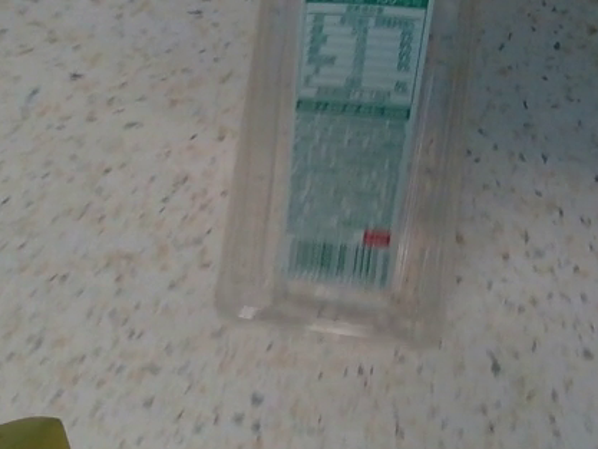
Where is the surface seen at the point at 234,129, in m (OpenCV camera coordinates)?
(-0.022, -0.033, 0.197)

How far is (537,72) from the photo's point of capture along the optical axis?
0.18 metres

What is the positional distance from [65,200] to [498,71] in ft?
0.52

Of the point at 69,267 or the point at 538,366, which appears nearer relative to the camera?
the point at 538,366

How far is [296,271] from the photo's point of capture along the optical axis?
129 mm

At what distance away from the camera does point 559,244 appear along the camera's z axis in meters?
0.17

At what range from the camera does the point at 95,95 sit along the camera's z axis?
8.26 inches

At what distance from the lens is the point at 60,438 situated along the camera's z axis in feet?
0.31

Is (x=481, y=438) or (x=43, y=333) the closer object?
(x=481, y=438)

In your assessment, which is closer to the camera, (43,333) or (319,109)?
(319,109)

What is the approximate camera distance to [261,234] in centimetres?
13.2

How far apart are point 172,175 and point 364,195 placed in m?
0.10

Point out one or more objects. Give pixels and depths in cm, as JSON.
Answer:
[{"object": "green-labelled bottle", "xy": [350, 144], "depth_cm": 12.8}, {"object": "table", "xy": [49, 102], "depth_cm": 21.3}]

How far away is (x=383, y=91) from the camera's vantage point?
12.8 cm

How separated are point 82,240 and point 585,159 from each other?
0.567 feet

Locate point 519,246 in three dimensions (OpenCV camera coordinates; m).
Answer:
(0.070, 0.007, 0.174)

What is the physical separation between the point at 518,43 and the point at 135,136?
0.444 ft

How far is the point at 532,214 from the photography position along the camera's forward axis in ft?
0.57
